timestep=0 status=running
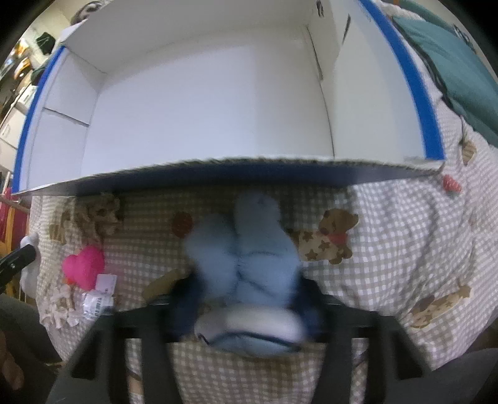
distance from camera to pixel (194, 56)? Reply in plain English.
Close to 16.6 cm.
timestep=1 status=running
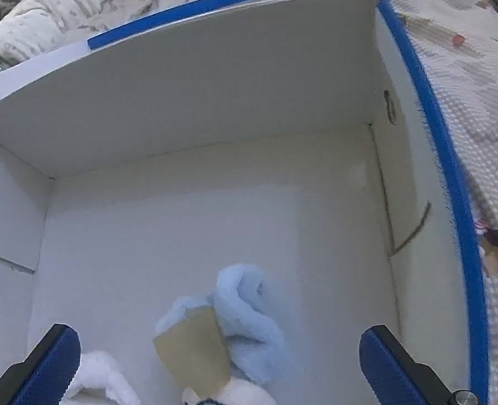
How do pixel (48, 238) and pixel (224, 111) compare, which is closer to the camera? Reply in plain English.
Closer: pixel (224, 111)
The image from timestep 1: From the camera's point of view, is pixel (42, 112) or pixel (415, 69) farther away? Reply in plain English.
That's pixel (42, 112).
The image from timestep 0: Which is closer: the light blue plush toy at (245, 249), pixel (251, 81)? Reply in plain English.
The light blue plush toy at (245, 249), it seems.
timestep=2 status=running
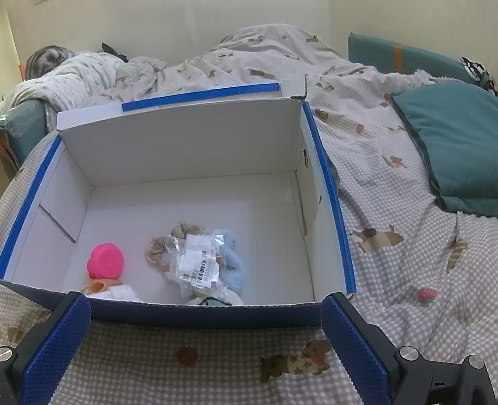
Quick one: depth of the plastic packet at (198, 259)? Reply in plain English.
25.2 cm or so.
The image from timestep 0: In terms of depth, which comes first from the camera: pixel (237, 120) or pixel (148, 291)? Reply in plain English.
Pixel (148, 291) is closest.
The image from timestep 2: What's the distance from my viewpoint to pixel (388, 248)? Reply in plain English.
Looks like 33.4 cm.
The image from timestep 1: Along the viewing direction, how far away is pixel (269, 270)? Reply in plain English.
It's about 23.1 cm away.
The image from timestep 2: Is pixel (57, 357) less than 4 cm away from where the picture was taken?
Nope
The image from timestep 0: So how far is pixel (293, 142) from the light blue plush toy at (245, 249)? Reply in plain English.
Roughly 10.6 cm in a straight line.
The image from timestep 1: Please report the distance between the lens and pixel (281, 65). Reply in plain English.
20.9 cm, roughly.
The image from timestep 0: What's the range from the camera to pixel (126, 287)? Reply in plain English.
I'd estimate 14.1 cm.
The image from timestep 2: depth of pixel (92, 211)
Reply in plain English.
Its depth is about 38.3 cm.
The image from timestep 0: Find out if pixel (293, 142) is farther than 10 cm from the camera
Yep
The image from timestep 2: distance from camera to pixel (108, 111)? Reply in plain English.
I'd say 48.0 cm.
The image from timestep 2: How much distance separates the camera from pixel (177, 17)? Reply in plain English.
Its depth is about 137.9 cm.
